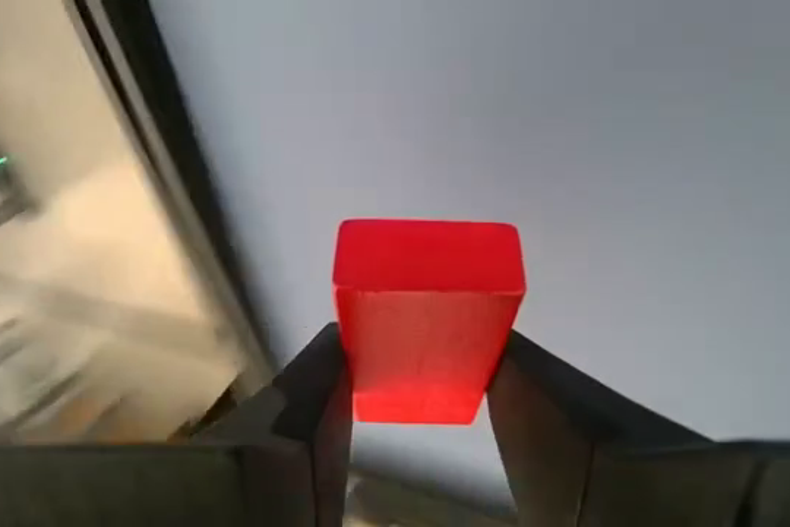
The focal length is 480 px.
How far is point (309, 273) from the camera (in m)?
0.21
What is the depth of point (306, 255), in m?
0.20
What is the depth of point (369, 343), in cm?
8.9
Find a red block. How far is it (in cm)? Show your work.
Position in the image: (427, 278)
Edges: (338, 319), (511, 323)
Size in pixels = sqrt((511 - 338)^2 + (323 - 319)^2) = 173 px
Real size ≈ 3.0 cm
Depth = focal length * real size / size in pixels = 480 * 3.0 / 173 = 8.3 cm
